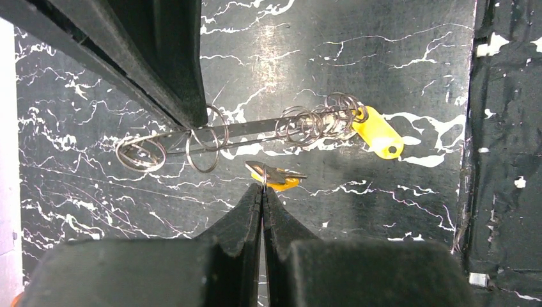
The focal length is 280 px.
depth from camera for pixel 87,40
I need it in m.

0.082 m.

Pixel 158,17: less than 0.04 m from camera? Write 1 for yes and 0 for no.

0

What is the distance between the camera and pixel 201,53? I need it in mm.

303 mm.

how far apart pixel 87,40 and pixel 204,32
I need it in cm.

24.0 cm.

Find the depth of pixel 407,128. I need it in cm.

21.3 cm.

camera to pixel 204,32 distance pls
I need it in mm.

300 mm.

